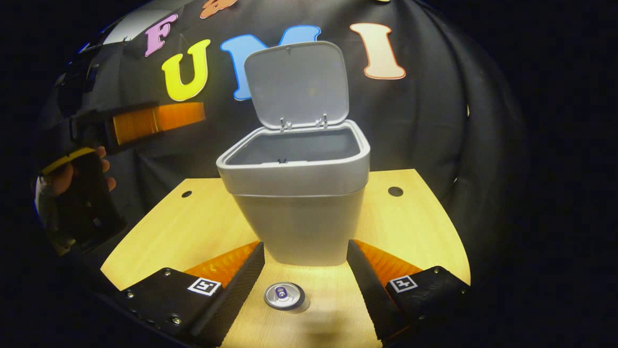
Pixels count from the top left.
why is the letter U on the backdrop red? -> It isn't red, the U is yellow.
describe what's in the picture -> A gripper's two fingers reach over a light wooden tabletop with a grey bin and a small drink can on it, with colorful letters on a black backdrop behind and another gripper-like device held by a hand at the left.
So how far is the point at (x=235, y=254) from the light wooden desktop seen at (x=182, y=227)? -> 50.9 cm
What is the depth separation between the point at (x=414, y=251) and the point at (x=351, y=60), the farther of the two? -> 11.2 cm
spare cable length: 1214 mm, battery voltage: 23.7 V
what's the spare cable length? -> The spare cable length is 1214 mm.
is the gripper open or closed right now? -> The gripper is open, with its two fingers spread apart.
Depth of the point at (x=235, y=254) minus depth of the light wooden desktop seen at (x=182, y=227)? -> -32.1 cm
